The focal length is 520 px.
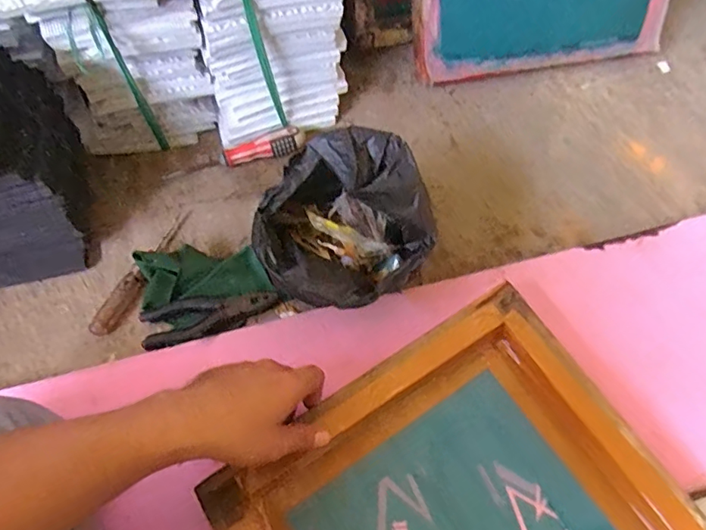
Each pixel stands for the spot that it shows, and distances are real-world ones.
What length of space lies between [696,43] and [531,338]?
0.59 m

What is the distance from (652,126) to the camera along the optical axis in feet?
2.32

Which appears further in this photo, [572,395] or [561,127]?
[561,127]

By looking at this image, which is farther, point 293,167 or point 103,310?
point 103,310

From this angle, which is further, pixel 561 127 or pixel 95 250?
pixel 561 127

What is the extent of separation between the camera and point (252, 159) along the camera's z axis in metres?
0.65

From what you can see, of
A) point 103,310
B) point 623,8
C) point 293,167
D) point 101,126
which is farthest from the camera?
point 623,8

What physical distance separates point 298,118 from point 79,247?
308 mm

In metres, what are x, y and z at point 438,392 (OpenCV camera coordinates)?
(0.088, 0.131, 0.530)

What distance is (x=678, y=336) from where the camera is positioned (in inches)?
23.08

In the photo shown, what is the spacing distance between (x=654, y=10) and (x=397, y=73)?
35.5cm

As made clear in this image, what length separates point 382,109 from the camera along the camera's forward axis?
70.2 centimetres

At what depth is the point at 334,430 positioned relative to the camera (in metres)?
0.48

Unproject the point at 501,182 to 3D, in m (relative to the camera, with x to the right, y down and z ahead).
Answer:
(0.195, -0.108, 0.678)

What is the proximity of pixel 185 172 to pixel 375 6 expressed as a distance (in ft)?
1.09

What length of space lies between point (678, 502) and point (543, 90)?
52.6 centimetres

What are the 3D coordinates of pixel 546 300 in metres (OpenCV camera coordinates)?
(0.219, 0.040, 0.585)

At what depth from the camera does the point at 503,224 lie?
0.65 m

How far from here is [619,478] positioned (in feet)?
1.58

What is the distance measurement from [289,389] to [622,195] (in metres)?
0.50

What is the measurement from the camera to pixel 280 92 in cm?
64.5

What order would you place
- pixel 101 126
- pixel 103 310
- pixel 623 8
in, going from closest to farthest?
pixel 103 310
pixel 101 126
pixel 623 8

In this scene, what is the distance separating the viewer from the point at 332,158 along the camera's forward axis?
0.50 metres
